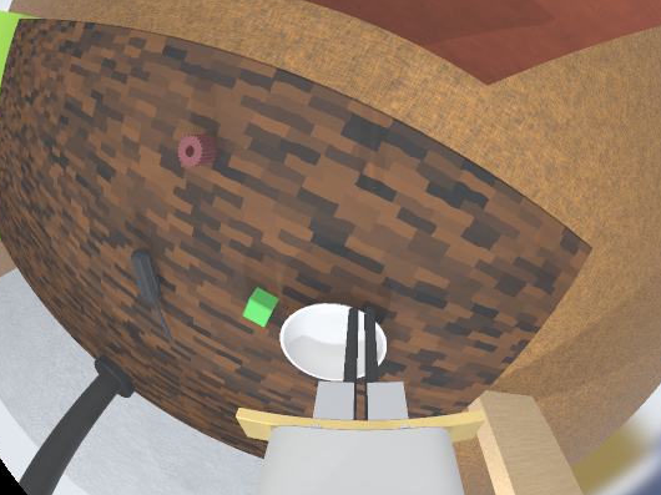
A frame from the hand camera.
**Question:** how far is the gear off the gripper centerline, left or right?
**Answer:** Estimate: 112 millimeters to the left.

**Question:** Left or right: which way must the jaws travel to line up with the bowl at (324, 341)?
**Answer:** Pretty sure it's left.

**Question:** Estimate the left/right move needed to align the gripper with the block.
**Answer:** 80 millimeters to the left.

**Question:** In the photo, does the screwdriver appear to the left of the hand? Answer yes or no.
**Answer:** yes

**Question:** After a 45 millimeters push forward along its pointing axis, is the end effector still shy of the block? Answer yes or no.
**Answer:** no

